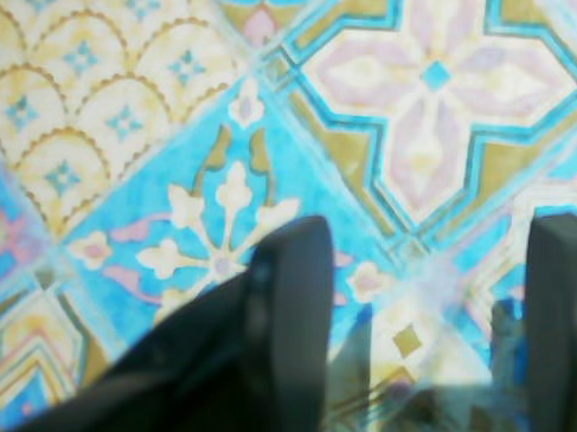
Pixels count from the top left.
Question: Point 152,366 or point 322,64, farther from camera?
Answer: point 322,64

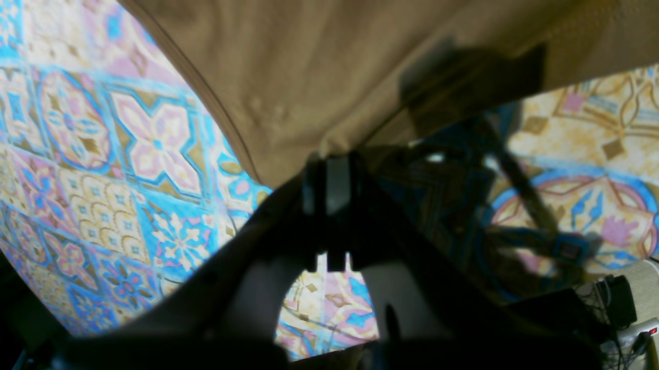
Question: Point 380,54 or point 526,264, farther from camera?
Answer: point 526,264

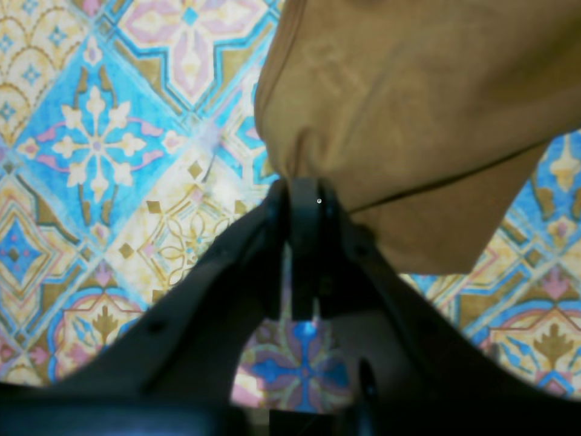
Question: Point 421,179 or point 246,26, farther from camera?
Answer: point 246,26

